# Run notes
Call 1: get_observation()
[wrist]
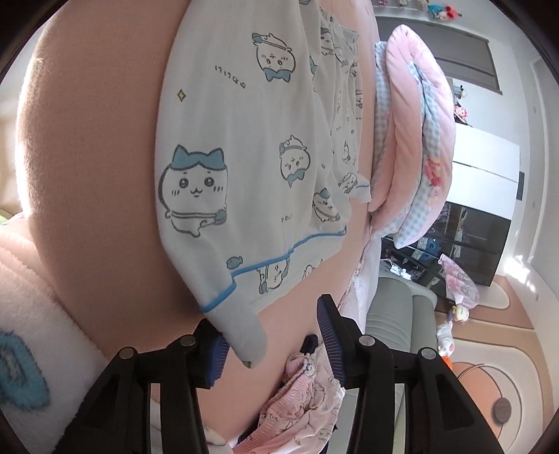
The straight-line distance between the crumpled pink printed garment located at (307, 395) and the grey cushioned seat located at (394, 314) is 110.8cm.
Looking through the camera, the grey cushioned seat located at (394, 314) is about 111.3cm away.
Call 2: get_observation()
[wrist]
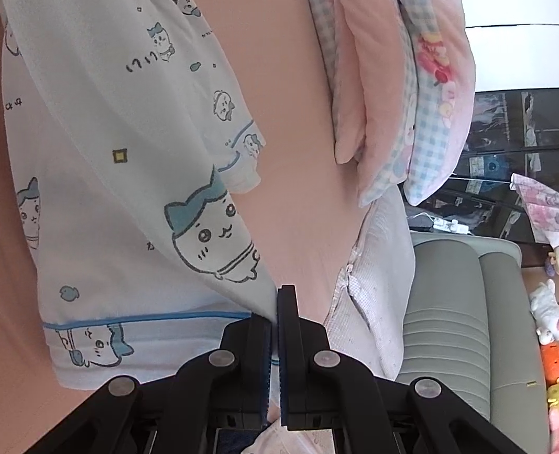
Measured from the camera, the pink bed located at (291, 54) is 49.8cm away.
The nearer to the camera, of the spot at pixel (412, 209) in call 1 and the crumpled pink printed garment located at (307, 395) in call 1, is the crumpled pink printed garment located at (307, 395) in call 1.
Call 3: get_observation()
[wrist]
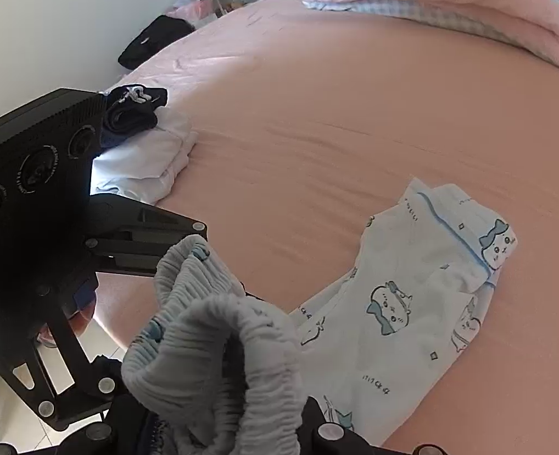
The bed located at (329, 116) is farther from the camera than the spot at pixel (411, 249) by 19.6cm.
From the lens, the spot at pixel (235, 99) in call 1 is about 8.1cm away.
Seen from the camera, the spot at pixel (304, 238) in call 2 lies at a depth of 50.6cm.
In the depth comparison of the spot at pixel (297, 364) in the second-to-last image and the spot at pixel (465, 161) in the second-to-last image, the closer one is the spot at pixel (297, 364) in the second-to-last image.
